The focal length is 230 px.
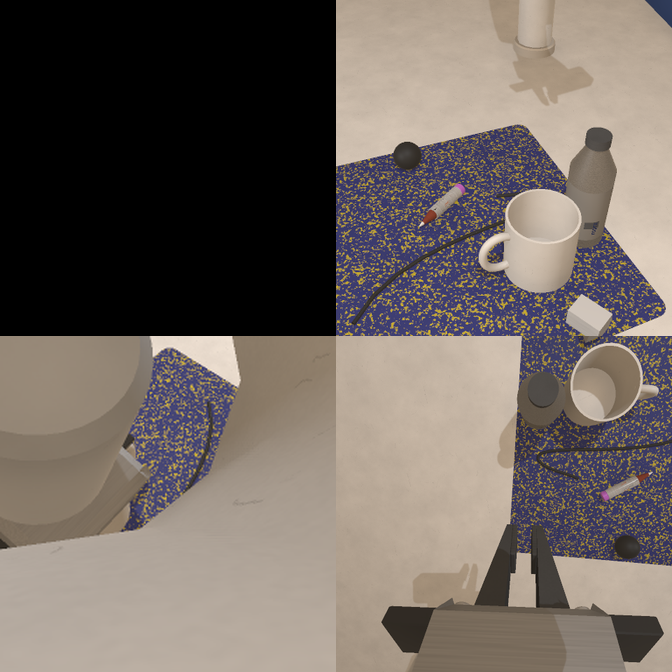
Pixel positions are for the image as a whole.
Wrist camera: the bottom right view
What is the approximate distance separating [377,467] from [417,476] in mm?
73

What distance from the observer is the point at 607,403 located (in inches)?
13.83

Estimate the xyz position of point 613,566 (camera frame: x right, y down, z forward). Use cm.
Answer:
(21.7, 12.4, 42.9)

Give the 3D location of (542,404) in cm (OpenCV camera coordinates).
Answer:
(3.8, -9.7, 21.8)

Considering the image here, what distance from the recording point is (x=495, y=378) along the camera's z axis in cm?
36.8

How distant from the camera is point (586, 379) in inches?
13.64

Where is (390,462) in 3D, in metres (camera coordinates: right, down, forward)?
(-0.202, -0.075, 0.428)

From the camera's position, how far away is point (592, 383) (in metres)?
0.35

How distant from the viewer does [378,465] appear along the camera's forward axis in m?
0.43

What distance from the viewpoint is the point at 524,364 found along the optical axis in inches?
14.03

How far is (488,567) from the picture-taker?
18.20 inches

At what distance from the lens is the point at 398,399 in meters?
0.40

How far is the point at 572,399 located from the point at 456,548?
1.101 feet

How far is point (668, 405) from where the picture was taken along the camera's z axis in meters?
0.34
